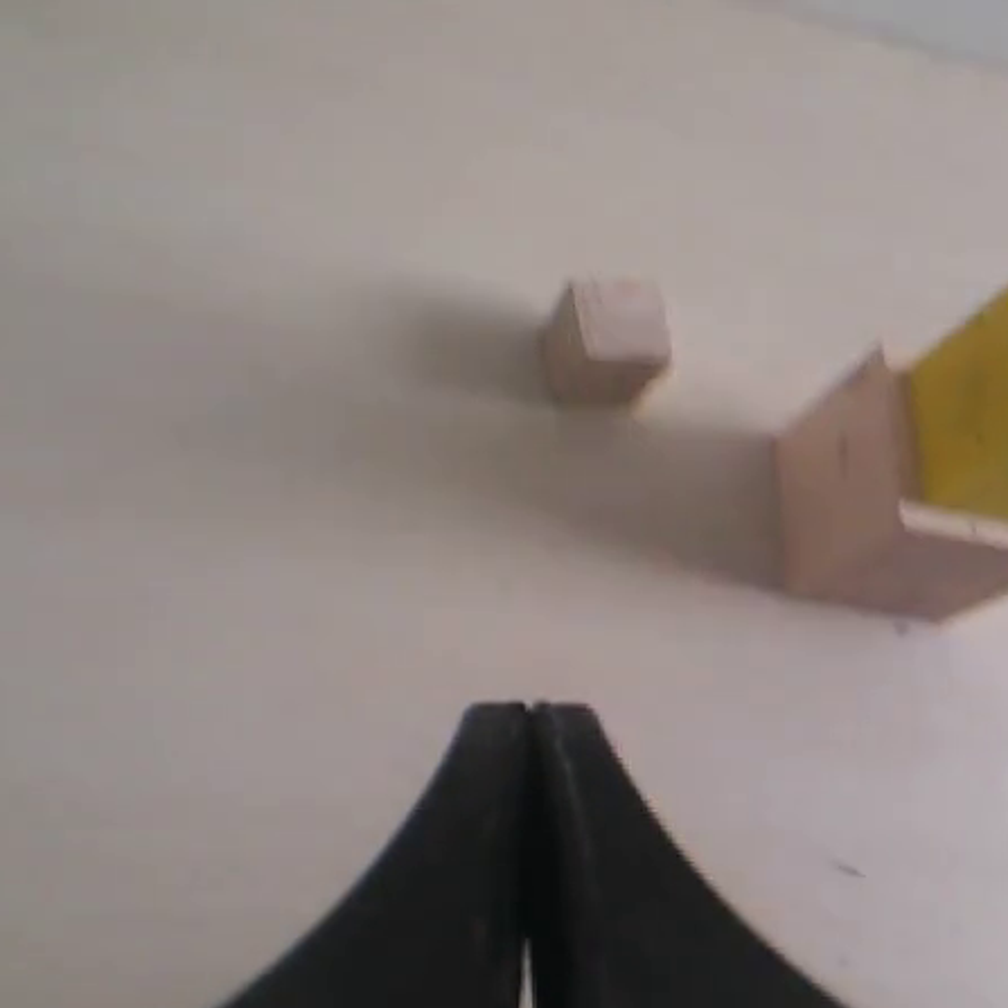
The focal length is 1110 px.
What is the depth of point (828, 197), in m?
0.57
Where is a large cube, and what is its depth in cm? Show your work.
Position in the image: (864, 546)
Endpoints: (787, 429), (978, 604)
Size in the image = √((978 − 787)² + (604 − 429)²) = 259 px
Real size ≈ 10.4 cm
Depth = focal length × real size ÷ size in the image = 1110 × 10.4 ÷ 259 = 44.6 cm
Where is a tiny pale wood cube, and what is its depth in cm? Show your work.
Position in the image: (605, 339)
Endpoints: (542, 343), (670, 343)
Size in the image = 670 − 542 = 128 px
Real size ≈ 5.5 cm
Depth = focal length × real size ÷ size in the image = 1110 × 5.5 ÷ 128 = 47.7 cm
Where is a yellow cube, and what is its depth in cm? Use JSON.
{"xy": [1000, 452], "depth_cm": 36.0}
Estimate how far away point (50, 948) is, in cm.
32.2
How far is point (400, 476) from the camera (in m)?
0.42
